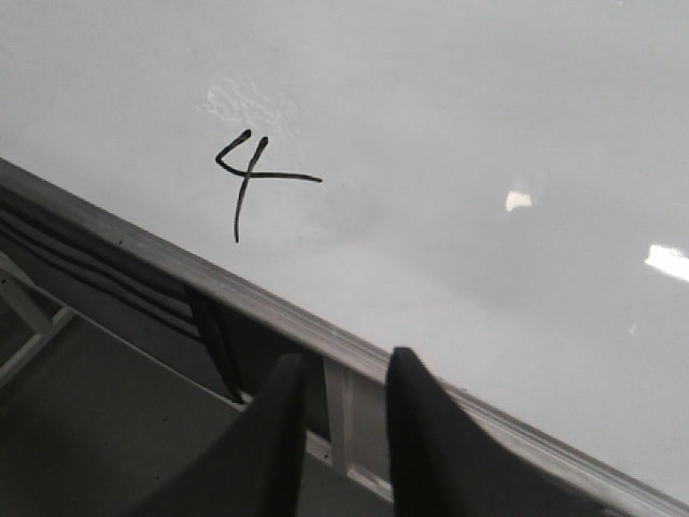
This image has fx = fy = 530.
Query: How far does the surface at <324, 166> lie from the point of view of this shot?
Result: Around 12.0 inches.
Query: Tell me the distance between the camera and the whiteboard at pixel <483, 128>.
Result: Maybe 10.5 inches.
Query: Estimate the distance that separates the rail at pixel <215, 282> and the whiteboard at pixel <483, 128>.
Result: Estimated: 7.5 inches.
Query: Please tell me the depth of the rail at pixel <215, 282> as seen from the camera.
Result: About 13.5 inches.
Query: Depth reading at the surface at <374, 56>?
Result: It's about 11.1 inches away.
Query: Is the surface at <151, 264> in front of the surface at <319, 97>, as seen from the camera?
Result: No
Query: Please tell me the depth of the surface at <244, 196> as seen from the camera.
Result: Around 12.9 inches.
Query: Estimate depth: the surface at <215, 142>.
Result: Roughly 13.0 inches from the viewpoint.
